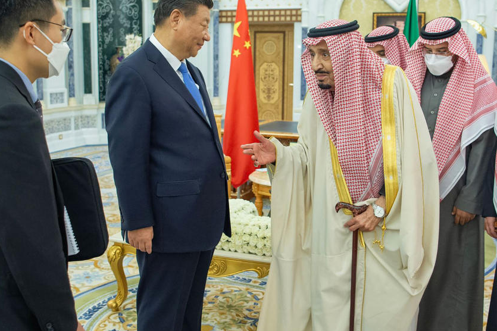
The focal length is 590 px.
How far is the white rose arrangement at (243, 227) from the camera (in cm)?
322.9
